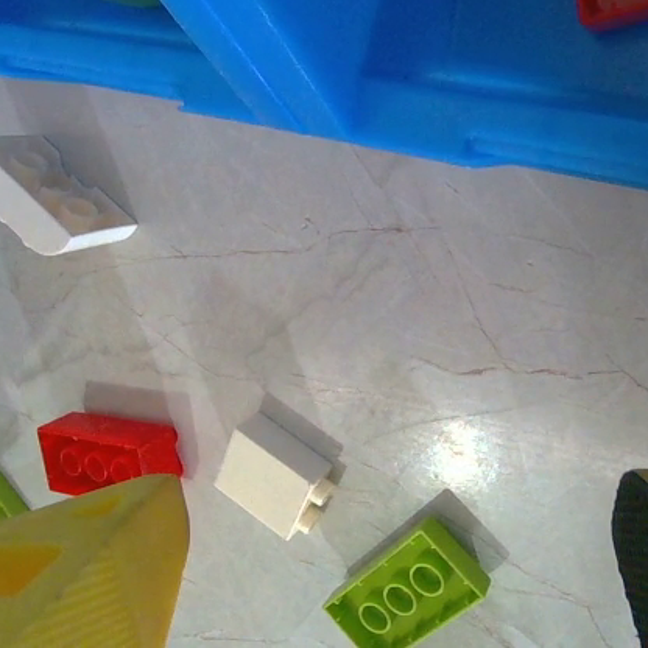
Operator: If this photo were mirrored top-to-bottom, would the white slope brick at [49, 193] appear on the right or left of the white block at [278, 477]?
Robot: left
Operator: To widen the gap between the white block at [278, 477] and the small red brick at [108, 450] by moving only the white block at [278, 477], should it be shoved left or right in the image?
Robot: right
